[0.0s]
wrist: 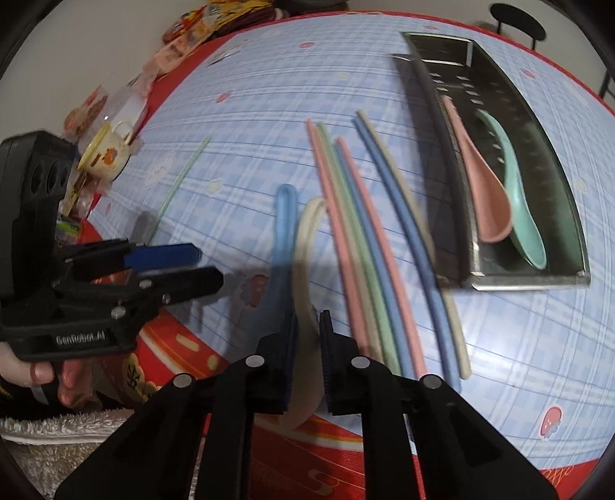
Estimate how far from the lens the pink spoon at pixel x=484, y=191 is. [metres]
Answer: 0.119 metres.
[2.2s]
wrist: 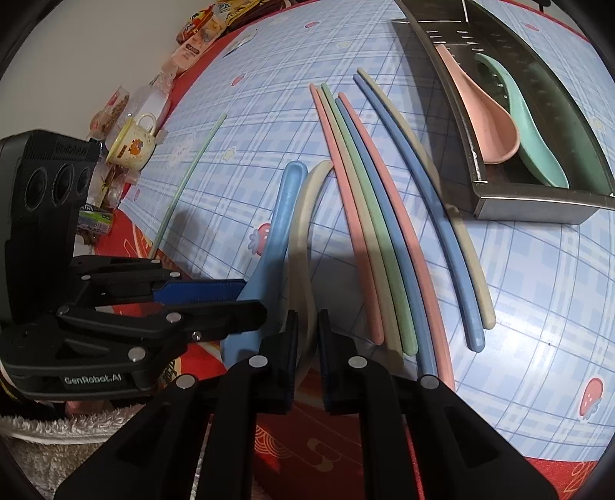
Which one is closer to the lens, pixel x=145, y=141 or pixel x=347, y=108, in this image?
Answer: Pixel x=347, y=108.
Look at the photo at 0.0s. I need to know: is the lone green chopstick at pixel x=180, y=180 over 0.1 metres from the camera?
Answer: Yes.
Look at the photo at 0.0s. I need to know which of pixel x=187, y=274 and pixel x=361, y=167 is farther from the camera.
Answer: Pixel x=361, y=167.
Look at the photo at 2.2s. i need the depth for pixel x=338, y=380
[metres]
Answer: 0.075 metres.
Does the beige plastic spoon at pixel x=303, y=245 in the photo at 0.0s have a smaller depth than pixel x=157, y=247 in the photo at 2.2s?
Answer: Yes.
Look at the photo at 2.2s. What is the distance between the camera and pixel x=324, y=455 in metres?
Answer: 0.106 metres.
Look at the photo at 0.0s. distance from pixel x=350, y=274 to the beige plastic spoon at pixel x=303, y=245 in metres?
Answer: 0.038 metres.
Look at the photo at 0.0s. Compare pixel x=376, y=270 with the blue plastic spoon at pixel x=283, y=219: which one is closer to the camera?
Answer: Pixel x=376, y=270.
